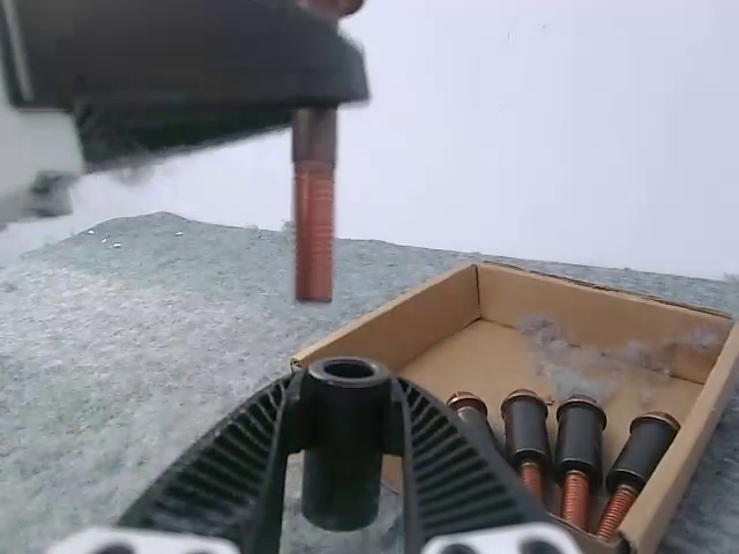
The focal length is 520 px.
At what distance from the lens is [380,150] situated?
438 millimetres

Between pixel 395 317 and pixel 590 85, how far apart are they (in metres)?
0.212

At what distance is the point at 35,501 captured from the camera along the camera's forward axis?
0.734 ft

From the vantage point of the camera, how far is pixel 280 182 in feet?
1.629

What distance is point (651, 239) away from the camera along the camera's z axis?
370 mm

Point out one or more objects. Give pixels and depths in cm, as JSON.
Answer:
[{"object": "black sleeve", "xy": [343, 456], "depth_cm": 11.3}]

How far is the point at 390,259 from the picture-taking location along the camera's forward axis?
16.91 inches

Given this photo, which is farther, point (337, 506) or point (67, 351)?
point (67, 351)

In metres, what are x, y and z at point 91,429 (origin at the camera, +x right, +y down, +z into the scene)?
(-0.136, 0.079, 0.264)

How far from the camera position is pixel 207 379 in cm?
29.6

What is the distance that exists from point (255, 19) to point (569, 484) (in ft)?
0.608

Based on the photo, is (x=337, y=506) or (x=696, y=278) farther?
(x=696, y=278)

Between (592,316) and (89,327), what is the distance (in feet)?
1.068

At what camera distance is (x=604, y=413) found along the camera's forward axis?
22.5cm

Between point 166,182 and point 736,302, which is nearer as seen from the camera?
point 736,302

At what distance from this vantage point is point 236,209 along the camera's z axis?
53.7cm

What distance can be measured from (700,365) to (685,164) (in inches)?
6.15

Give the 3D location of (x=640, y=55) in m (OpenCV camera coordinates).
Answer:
(0.174, -0.136, 0.329)
